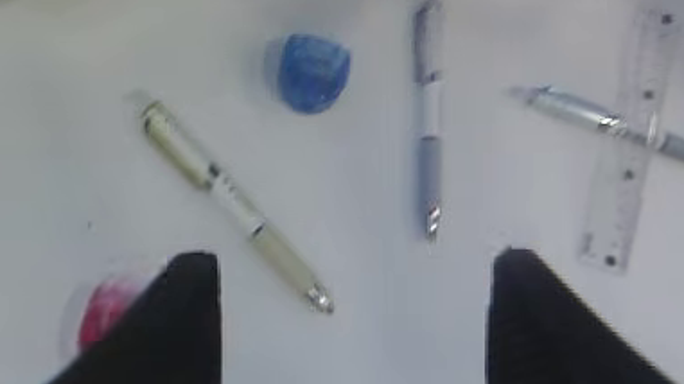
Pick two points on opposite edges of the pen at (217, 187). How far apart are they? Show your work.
True span ≈ 13.7 cm
Opposite edges: (146, 110), (331, 311)
Span in pixels = √((331 - 146)² + (311 - 110)²) = 273 px
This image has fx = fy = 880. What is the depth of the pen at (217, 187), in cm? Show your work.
Distance = focal length × true span / span in pixels = 880 × 13.7 / 273 = 44.2 cm
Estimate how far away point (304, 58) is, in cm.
46.4
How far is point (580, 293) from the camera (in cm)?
47.9
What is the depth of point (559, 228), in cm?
48.9
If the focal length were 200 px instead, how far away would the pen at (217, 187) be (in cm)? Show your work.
Distance = focal length × true span / span in pixels = 200 × 13.7 / 273 = 10.0 cm
